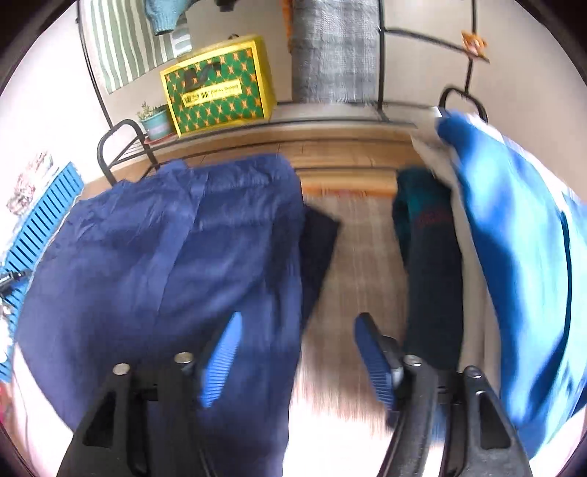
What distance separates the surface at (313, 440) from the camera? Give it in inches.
4.7
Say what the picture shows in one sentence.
The picture shows a gripper's view of a navy cloth laid out near a wooden shelf, with other fabrics draped to the right.
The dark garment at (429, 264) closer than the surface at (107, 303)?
yes
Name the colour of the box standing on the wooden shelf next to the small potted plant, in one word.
Yellow
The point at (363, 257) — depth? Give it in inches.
8.0
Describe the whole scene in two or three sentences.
A dark navy piece of fabric is spread out in front of a wooden shelf with black metal rails, with two black gripper fingers in the foreground. A yellow and green box and a small potted plant stand on the shelf, and more cloth hangs behind it. On the right, blue, white and dark fabrics hang or lie draped together, and part of a blue basket-like item shows on the left.
